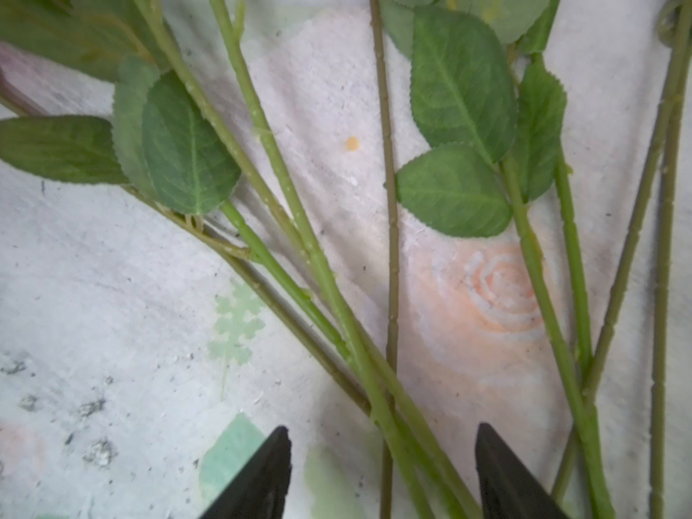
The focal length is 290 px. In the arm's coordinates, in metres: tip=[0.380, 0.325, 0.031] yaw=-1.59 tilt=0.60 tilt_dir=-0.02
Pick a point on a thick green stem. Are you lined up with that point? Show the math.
Thick green stem: at (672, 136)
Going straight down, the gripper lands at: (382, 431)
Error right in the image ≈ 0.125 m
Error up in the image ≈ 0.110 m
Image right, in the arm's axes = (cos(yaw), sin(yaw)) = (cos(-1.59), sin(-1.59)) = (-0.019, -1.000)
Image up, in the arm's axes = (-sin(yaw), cos(yaw)) = (1.000, -0.019)
Move = error right × image right + error up × image up = 0.125 × (-0.019, -1.000) + 0.110 × (1.000, -0.019) = (0.108, -0.127) m
Goal = tip + move = (0.380, 0.325) + (0.108, -0.127) = (0.488, 0.198) m
Distance to move = √(0.108² + (-0.127)²) = 0.167 m
Lined up (within 0.02 m)? 0.167 ≥ 0.02, so no
